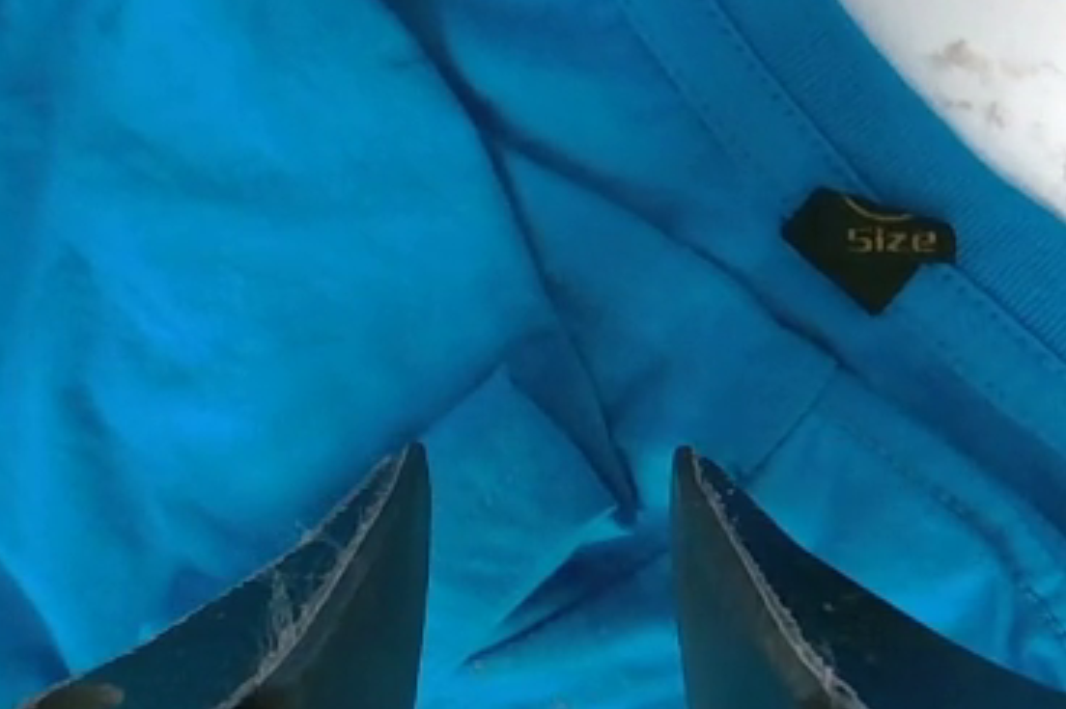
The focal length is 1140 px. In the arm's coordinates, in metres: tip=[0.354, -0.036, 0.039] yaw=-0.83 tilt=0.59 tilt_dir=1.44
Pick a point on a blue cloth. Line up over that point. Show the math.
Blue cloth: pixel (299, 59)
Going straight down, the gripper lands at: (600, 417)
Gap right in the picture ≈ -0.041 m
Gap up in the picture ≈ 0.050 m
Picture right, in the arm's axes = (cos(yaw), sin(yaw)) = (cos(-0.83), sin(-0.83)) = (0.675, -0.738)
Picture up, in the arm's axes = (-sin(yaw), cos(yaw)) = (0.738, 0.675)
Move = gap right · picture right + gap up · picture up = -0.041 · (0.675, -0.738) + 0.050 · (0.738, 0.675) = (0.009, 0.064) m
Target = tip + move = (0.354, -0.036) + (0.009, 0.064) = (0.363, 0.028) m
Distance to move = √(0.009² + 0.064²) = 0.065 m
Lined up before the move (within 0.02 m)? 0.065 ≥ 0.02, so no
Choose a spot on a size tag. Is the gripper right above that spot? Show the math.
Size tag: pixel (867, 247)
Going straight down, the gripper lands at: (600, 417)
Gap right in the picture ≈ 0.035 m
Gap up in the picture ≈ 0.031 m
Picture right, in the arm's axes = (cos(yaw), sin(yaw)) = (cos(-0.83), sin(-0.83)) = (0.675, -0.738)
Picture up, in the arm's axes = (-sin(yaw), cos(yaw)) = (0.738, 0.675)
Move = gap right · picture right + gap up · picture up = 0.035 · (0.675, -0.738) + 0.031 · (0.738, 0.675) = (0.047, -0.005) m
Target = tip + move = (0.354, -0.036) + (0.047, -0.005) = (0.401, -0.041) m
Distance to move = √(0.047² + (-0.005)²) = 0.047 m
Lined up (within 0.02 m)? 0.047 ≥ 0.02, so no
